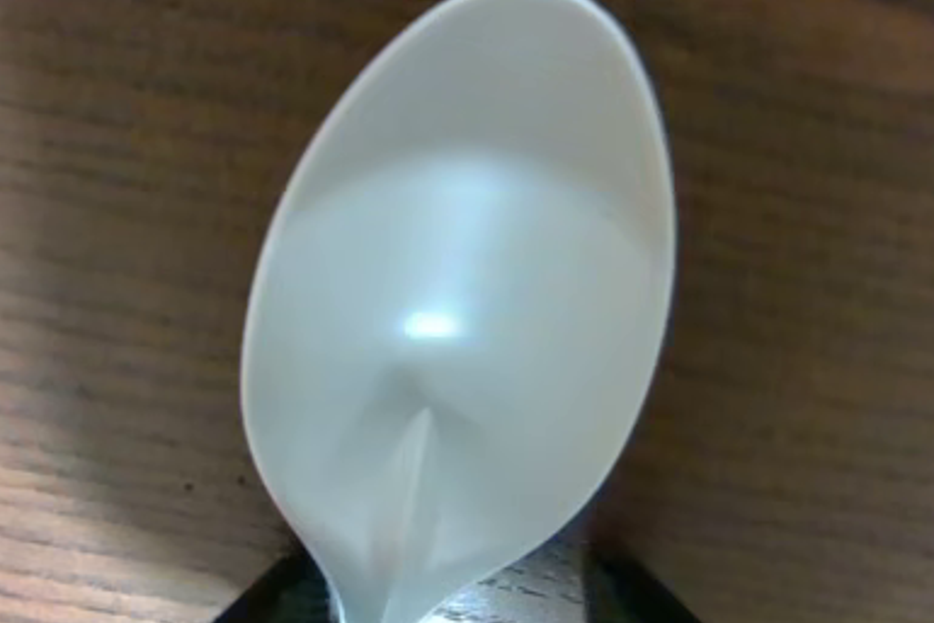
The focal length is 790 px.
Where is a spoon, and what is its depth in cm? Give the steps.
Position in the image: (467, 277)
Endpoints: (249, 318), (637, 415)
Span in the image = sqrt((637 - 249)^2 + (415 - 318)^2) = 400 px
Actual span ≈ 4.0 cm
Depth = focal length * actual span / span in the image = 790 * 4.0 / 400 = 7.9 cm
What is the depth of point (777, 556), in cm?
9.5
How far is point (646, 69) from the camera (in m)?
0.075
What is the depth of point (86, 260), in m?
0.082
